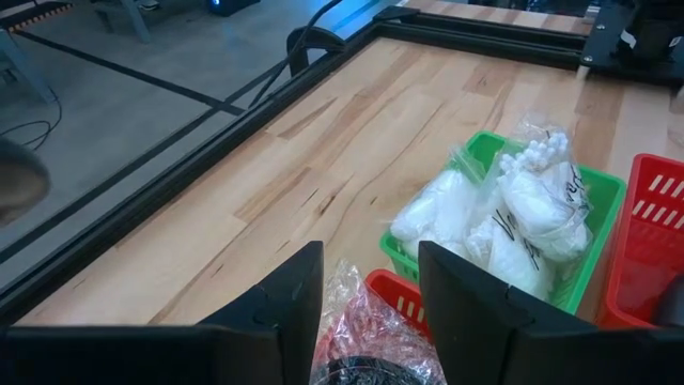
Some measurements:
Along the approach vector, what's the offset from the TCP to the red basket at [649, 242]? 14.7 cm
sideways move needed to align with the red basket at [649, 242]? right 23.1 cm
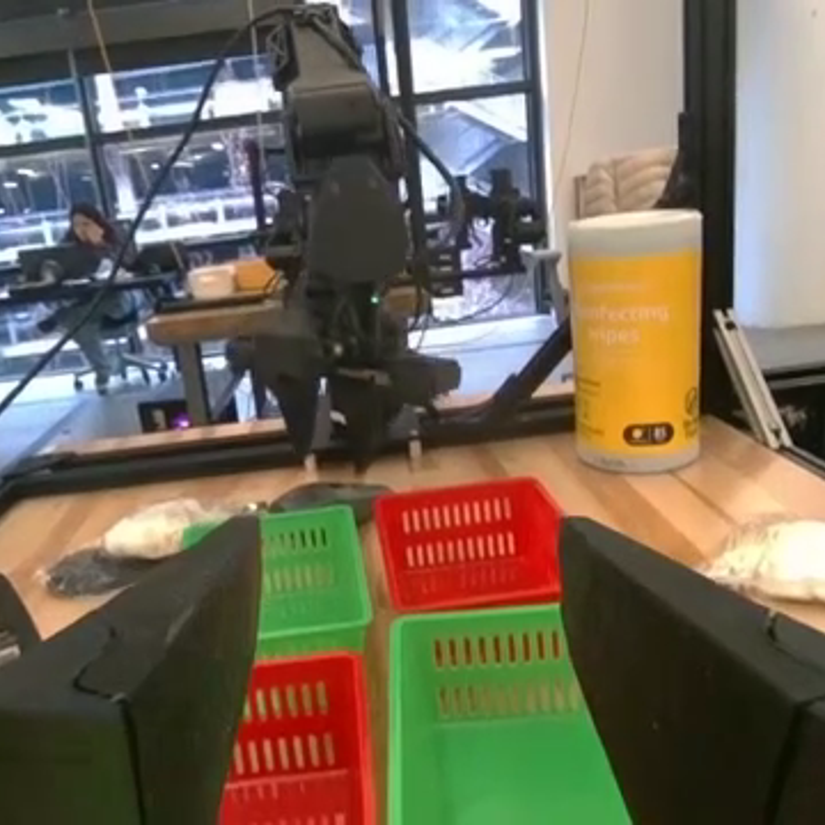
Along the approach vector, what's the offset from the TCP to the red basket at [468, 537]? 36.9 cm
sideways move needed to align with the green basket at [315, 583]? left 3.7 cm
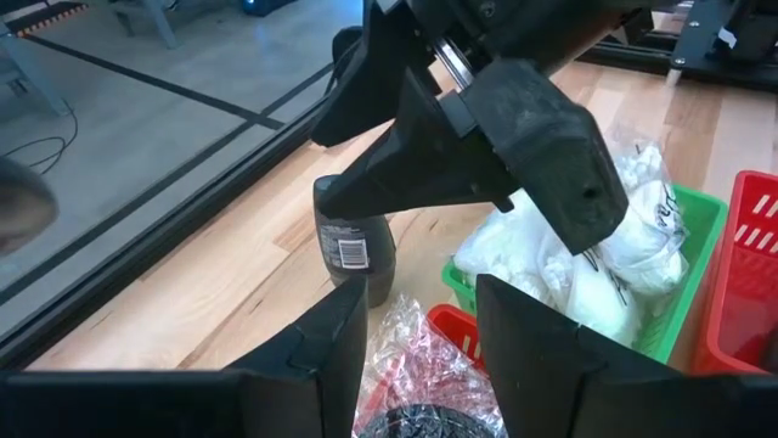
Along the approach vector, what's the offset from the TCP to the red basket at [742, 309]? 12.0 cm
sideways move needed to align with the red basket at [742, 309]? right 21.4 cm
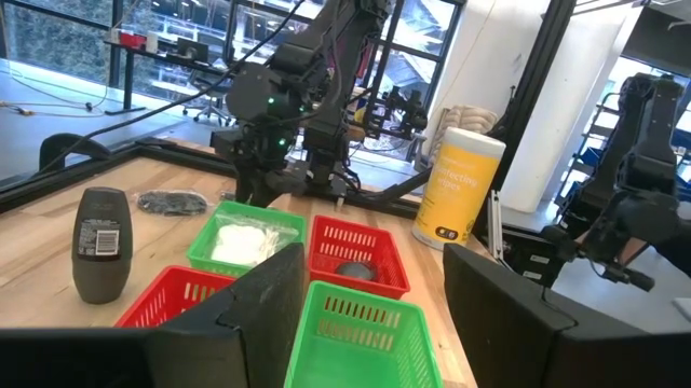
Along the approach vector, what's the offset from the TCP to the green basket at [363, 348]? 18.1 cm
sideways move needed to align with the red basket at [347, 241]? left 1.3 cm
